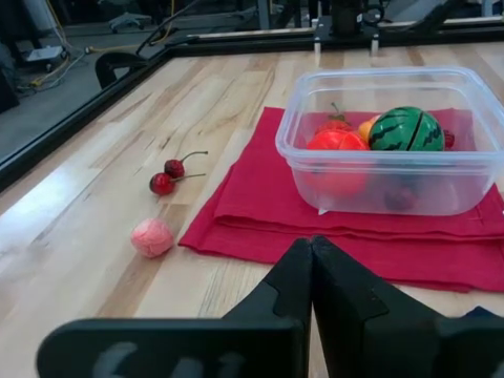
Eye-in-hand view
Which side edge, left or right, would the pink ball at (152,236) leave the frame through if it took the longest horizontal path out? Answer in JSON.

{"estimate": "right"}

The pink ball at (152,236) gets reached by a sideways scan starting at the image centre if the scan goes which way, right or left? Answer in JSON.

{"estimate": "left"}

